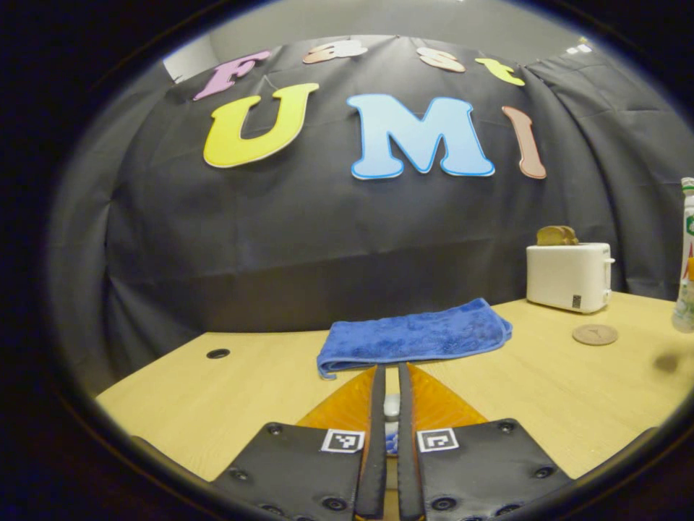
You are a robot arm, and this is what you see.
**Checking: how far is the white toaster located at (569, 276) from my camera right now (centimeters)? Roughly is fine. Format: JSON**
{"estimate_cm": 32}

**Work out how far the folded blue towel located at (415, 337) is from the white toaster located at (569, 276). (in centimeters) Roughly is fine. Format: JSON**
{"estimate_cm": 38}

**Work out how far the folded blue towel located at (415, 337) is from the camera's viewpoint. (in centimeters) Roughly is fine. Format: JSON**
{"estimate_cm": 35}

**what is distance of the spot at pixel (434, 234) to the camera
(in centimeters) Roughly is fine. Format: JSON**
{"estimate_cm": 49}

**How far is the spot at pixel (510, 296) located from the spot at pixel (402, 153) (centimeters)? Roughly is fine. Format: JSON**
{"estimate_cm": 51}

**Let me know the depth of the spot at pixel (402, 153). (in centimeters) Roughly is fine. Format: JSON**
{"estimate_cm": 48}

